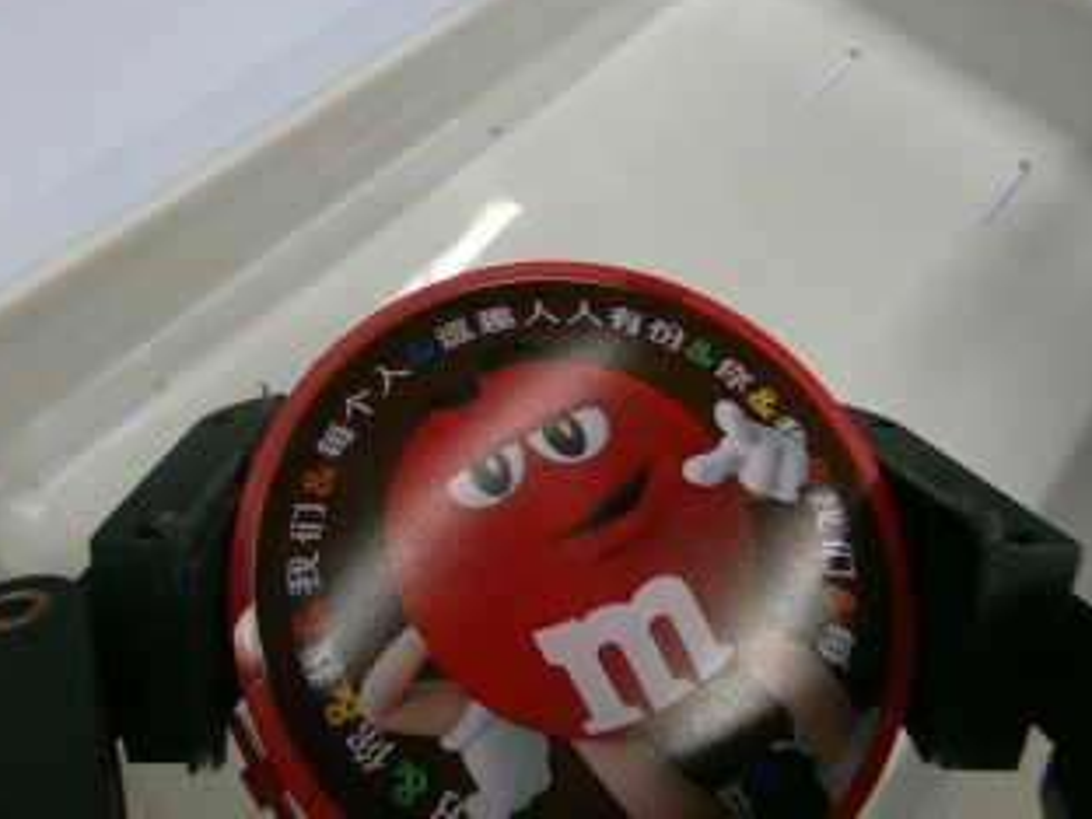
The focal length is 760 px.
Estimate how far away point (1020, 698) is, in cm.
6.9
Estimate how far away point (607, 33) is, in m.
0.238
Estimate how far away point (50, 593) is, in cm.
6.6
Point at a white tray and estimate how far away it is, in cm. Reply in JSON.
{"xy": [897, 159], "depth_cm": 23.1}
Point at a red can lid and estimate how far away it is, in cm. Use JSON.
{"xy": [572, 582], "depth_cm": 7.1}
